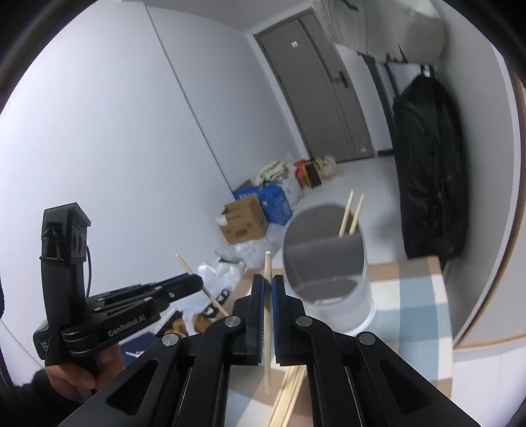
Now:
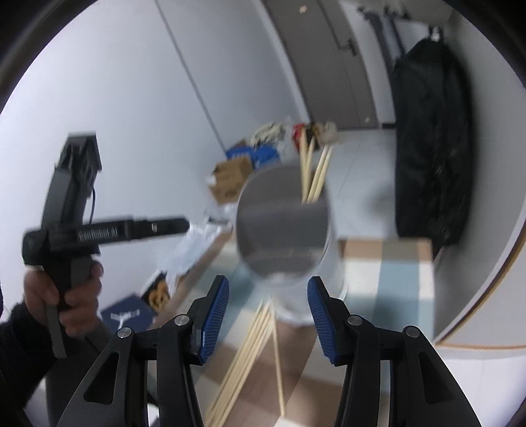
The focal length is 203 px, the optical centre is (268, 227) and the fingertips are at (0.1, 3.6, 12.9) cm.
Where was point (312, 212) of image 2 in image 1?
[350, 243]
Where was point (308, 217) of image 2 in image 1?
[346, 248]
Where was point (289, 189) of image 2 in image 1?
[326, 226]
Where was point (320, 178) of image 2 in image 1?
[356, 216]
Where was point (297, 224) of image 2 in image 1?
[335, 257]
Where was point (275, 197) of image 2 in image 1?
[311, 235]
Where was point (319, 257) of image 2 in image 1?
[358, 281]
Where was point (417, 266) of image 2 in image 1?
[429, 279]
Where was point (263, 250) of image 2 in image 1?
[308, 281]
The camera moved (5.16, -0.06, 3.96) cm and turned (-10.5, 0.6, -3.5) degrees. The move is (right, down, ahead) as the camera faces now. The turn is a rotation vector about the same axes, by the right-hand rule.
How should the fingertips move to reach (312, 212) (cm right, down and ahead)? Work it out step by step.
Same point in image 1: (350, 243)
Lens distortion: too large to triangulate
Depth by eye ≈ 20.3 cm
Right of the camera = (x - centre x) * depth / focal length = (312 - 268) * 20.3 / 203 = 4.4 cm
Down from the camera = (y - centre y) * depth / focal length = (212 - 227) * 20.3 / 203 = -1.5 cm
Offset = (right, down, depth) - fingertips = (4.4, -1.5, 20.3) - (0.1, 3.6, 12.9) = (4.3, -5.1, 7.4) cm
Would the fingertips close on that exact spot? no
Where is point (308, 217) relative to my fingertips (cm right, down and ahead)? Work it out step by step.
Same point in image 1: (346, 248)
Lens distortion: too large to triangulate
Depth by eye ≈ 20.9 cm
Right of the camera = (x - centre x) * depth / focal length = (308 - 268) * 20.9 / 203 = 4.1 cm
Down from the camera = (y - centre y) * depth / focal length = (217 - 227) * 20.9 / 203 = -1.0 cm
Offset = (right, down, depth) - fingertips = (4.1, -1.0, 20.9) - (0.1, 3.6, 12.9) = (4.0, -4.6, 8.0) cm
Would the fingertips close on that exact spot? no
